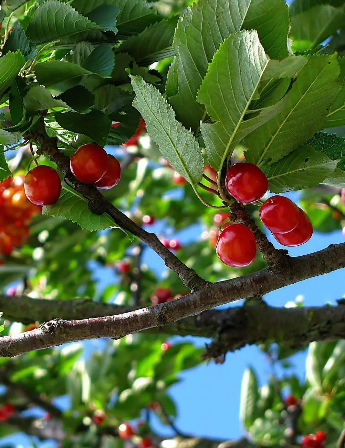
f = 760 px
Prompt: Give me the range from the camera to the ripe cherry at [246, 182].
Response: The ripe cherry at [246, 182] sits about 360 mm away.

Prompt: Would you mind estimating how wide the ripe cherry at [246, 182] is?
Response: Best guess: 20 mm.

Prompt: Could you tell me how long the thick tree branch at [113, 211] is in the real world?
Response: It's 123 mm long.

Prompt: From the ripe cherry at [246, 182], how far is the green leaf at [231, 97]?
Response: Straight line: 41 mm.

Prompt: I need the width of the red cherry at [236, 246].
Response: 20 mm, roughly.

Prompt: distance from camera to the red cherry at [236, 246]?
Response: Maybe 371 mm.

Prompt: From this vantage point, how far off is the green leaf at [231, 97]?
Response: Roughly 350 mm.

